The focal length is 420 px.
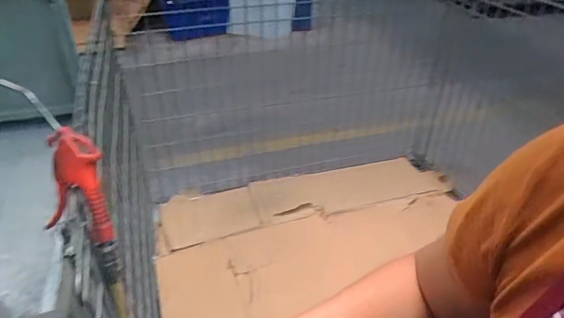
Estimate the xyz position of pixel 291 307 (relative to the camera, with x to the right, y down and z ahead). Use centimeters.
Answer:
(2.7, 40.1, 113.6)

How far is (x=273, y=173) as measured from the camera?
1.663m

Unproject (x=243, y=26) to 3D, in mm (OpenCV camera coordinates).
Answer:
(-118, -410, 1304)

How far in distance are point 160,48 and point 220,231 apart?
1.287m

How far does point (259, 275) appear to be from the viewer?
115.0 centimetres

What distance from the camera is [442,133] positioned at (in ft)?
5.770

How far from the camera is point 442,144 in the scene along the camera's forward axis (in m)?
1.757

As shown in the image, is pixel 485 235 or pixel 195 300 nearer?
pixel 485 235

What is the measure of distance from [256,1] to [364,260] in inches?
33.96

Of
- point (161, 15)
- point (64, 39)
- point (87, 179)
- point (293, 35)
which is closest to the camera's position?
point (87, 179)

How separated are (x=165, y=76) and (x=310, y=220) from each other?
0.633m

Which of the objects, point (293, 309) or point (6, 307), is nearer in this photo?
point (6, 307)

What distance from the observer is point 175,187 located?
5.323 ft

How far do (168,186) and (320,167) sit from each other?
59.6 cm

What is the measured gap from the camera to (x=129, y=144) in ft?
4.531

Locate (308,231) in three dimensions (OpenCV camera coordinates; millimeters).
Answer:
(80, 221, 1282)

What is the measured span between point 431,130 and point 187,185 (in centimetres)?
101.5

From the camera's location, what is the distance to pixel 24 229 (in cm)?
64.9

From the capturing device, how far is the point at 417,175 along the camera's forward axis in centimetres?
164.8

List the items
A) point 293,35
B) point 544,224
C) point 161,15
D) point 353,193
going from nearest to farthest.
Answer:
point 544,224 < point 161,15 < point 353,193 < point 293,35

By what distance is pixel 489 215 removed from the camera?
27.5 centimetres

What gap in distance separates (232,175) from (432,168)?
80.4 cm
